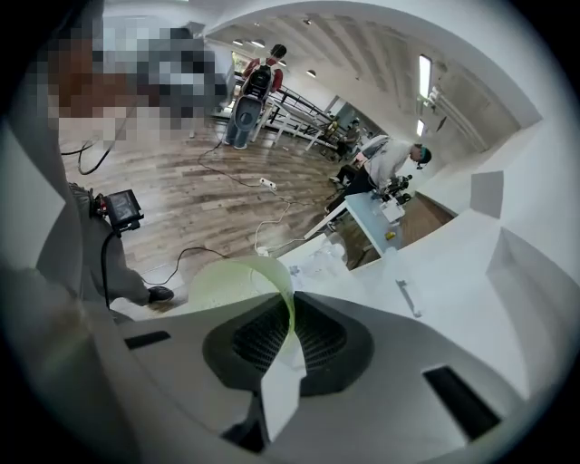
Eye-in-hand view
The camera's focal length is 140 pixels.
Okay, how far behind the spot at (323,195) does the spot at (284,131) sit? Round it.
0.8m

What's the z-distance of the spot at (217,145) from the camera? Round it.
1.8m

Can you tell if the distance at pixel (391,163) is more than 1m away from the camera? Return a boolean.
true

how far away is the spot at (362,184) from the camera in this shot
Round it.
1.6m

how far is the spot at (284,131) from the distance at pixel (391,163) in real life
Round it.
3.2m

